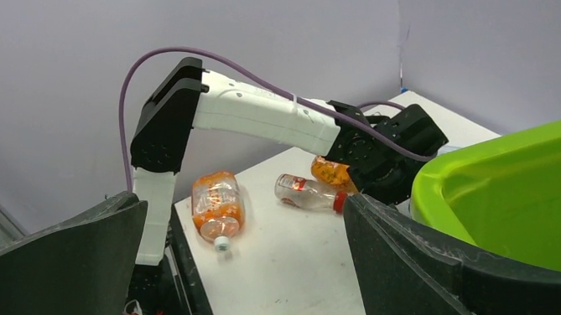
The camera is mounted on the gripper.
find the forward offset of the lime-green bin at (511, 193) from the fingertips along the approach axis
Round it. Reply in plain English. That'd be 7 centimetres.
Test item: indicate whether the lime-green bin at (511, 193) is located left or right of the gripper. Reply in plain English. Easy: right.
